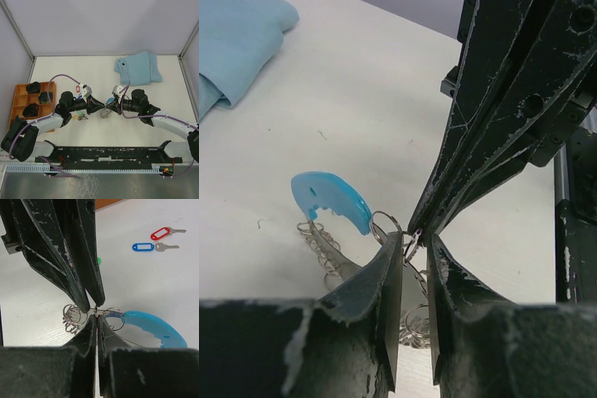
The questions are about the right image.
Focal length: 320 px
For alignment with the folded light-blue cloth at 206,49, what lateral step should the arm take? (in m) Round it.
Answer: 0.23 metres left to line up with the folded light-blue cloth at 206,49.
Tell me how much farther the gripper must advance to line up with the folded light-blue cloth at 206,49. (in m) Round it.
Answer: 0.27 metres in the pointing direction.
